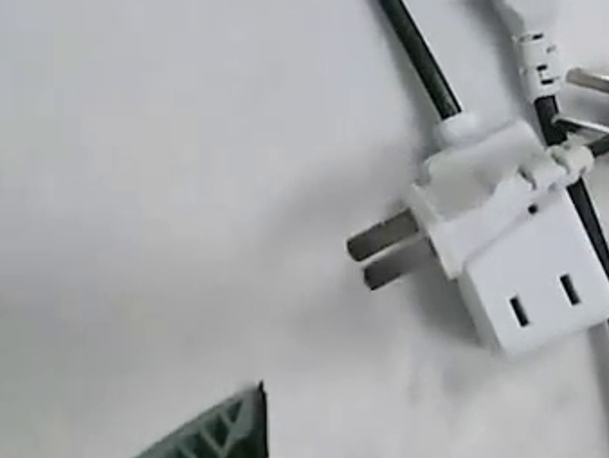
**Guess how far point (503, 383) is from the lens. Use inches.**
about 7 inches

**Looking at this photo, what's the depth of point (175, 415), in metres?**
about 0.17 metres

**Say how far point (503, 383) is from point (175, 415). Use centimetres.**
about 7 centimetres

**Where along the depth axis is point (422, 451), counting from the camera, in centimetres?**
about 17 centimetres

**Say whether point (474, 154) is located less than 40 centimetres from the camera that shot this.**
yes

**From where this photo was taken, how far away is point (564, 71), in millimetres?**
about 166 millimetres

